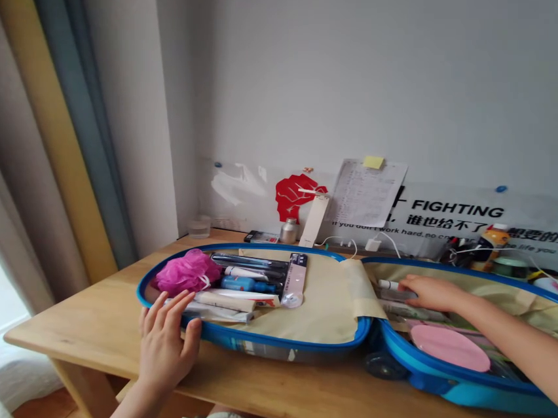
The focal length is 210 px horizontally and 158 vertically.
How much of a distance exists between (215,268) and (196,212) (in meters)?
0.47

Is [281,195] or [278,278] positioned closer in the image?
[278,278]

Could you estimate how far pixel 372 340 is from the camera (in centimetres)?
33.1

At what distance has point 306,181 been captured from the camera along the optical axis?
2.513 feet

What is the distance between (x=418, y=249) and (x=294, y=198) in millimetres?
537

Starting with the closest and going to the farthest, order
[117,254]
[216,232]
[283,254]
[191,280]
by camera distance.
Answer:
[191,280] → [283,254] → [117,254] → [216,232]

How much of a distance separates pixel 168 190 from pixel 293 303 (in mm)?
593

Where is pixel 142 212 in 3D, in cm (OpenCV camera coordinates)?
(-48.2, 1.5, 73.1)

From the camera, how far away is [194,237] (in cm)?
81.2

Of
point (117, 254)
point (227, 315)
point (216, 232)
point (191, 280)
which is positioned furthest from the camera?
point (216, 232)

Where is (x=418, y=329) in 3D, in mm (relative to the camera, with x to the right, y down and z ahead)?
(238, 274, 339)

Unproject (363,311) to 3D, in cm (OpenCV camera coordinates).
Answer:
(13.4, 21.5, 31.7)

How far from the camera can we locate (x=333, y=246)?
31.13 inches

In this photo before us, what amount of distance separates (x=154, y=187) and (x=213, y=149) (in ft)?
1.06

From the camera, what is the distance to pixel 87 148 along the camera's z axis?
555 mm

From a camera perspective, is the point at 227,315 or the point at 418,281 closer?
the point at 227,315

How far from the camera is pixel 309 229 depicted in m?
0.77

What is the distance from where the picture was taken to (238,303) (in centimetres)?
37.2

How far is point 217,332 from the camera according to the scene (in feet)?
0.94

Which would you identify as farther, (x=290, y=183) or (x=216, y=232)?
(x=216, y=232)

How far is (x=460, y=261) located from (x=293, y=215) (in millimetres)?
623

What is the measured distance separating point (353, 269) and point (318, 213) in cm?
34.1

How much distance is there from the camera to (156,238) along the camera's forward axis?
76.9 cm
